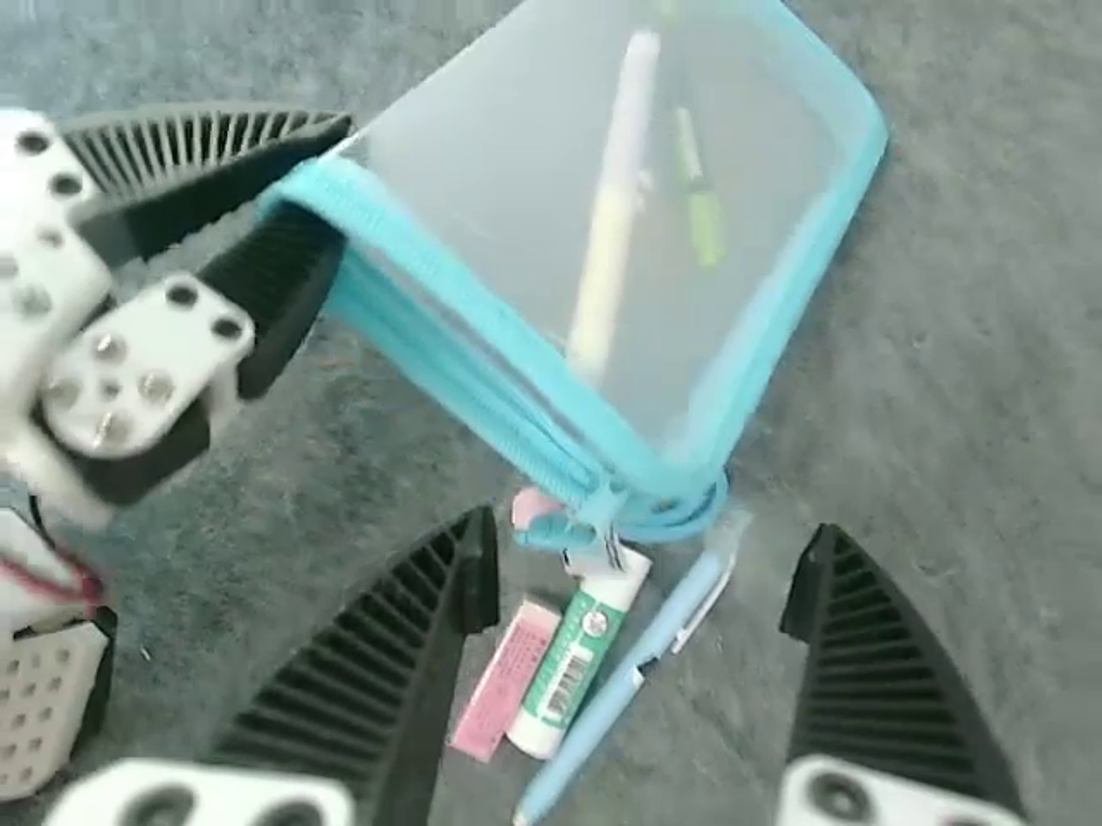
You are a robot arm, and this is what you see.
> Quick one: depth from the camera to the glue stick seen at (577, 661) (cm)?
Estimated at 28 cm.
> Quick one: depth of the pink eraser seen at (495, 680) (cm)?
Estimated at 28 cm.
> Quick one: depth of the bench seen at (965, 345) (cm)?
Estimated at 31 cm.
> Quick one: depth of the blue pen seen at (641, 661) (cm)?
Estimated at 29 cm.
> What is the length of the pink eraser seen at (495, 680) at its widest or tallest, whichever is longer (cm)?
I'd guess 6 cm.
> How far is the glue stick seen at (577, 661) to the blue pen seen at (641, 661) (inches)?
1 in
